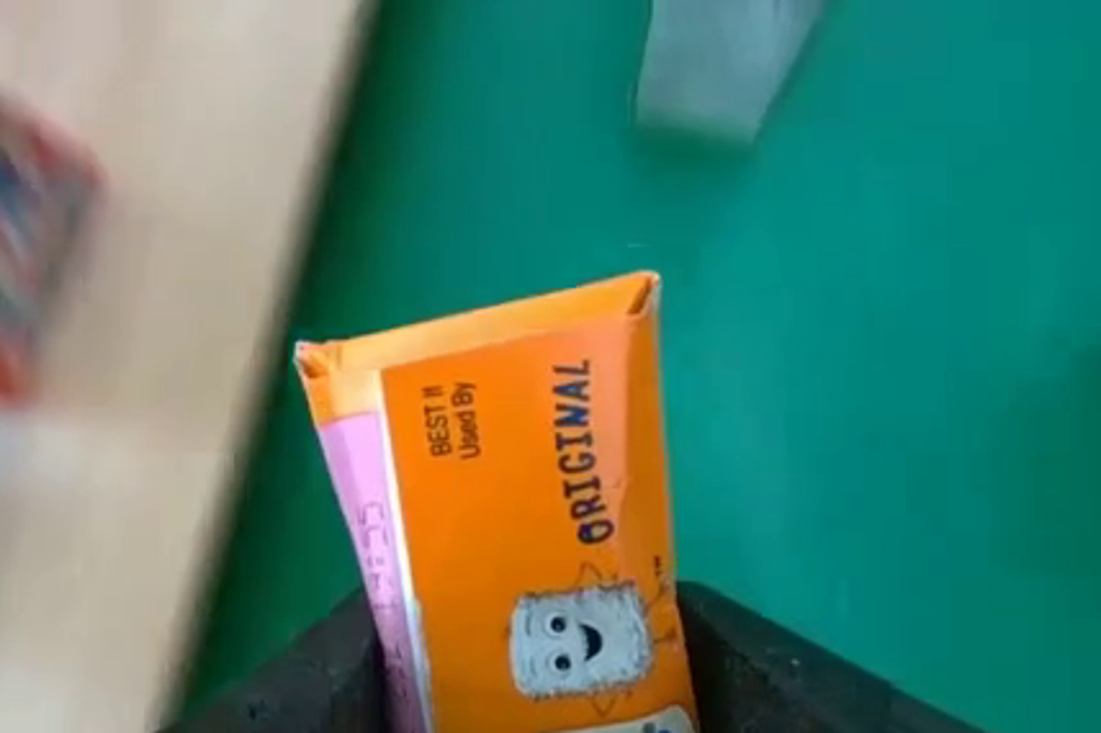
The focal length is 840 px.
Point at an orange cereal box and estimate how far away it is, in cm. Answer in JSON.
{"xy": [490, 415], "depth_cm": 8.7}
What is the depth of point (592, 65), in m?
0.263
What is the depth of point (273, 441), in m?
0.271
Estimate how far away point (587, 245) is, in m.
0.261
